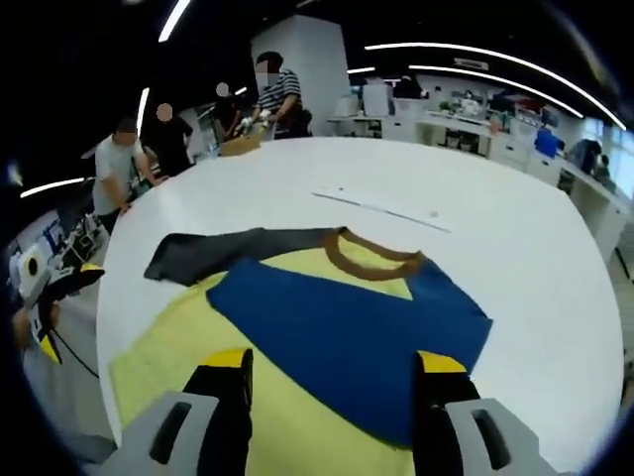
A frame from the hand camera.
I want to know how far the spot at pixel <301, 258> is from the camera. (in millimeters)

About 278 millimeters from the camera.

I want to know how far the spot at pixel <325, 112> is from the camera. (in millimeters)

About 2291 millimeters from the camera.

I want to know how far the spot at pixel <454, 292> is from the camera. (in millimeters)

About 199 millimeters from the camera.

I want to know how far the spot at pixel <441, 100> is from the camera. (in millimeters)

About 3624 millimeters from the camera.

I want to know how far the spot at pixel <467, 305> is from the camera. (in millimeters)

About 183 millimeters from the camera.

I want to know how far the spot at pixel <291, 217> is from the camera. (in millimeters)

About 372 millimeters from the camera.

